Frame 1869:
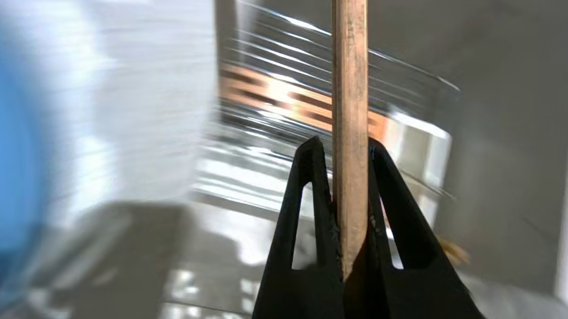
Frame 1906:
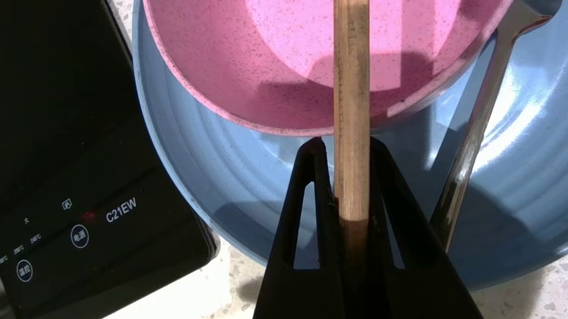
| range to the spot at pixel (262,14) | 6.6 in |
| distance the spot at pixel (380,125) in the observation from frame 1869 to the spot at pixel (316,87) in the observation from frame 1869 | 4.1 in |
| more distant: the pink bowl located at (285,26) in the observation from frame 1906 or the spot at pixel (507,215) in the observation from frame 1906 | The pink bowl located at (285,26) in the observation from frame 1906 |
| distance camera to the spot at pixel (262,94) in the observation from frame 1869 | 19.8 in |
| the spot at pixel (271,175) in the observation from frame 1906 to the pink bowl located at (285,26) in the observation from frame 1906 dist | 2.5 in |
